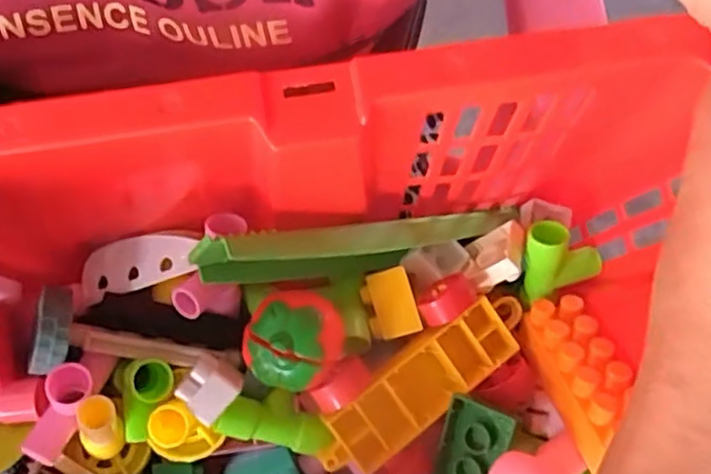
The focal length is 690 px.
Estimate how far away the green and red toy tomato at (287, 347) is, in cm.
30.8
